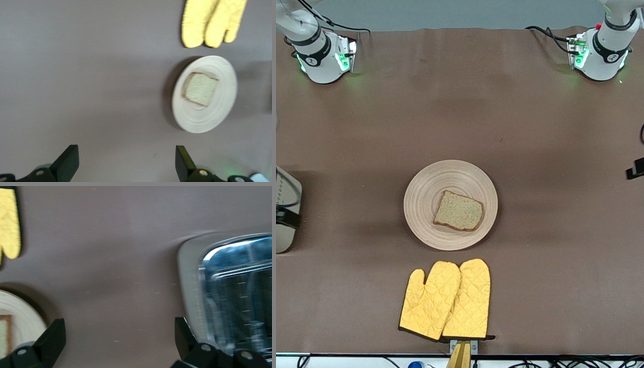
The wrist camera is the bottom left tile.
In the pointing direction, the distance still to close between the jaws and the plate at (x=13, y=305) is 295 mm.
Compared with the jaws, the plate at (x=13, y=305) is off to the left.
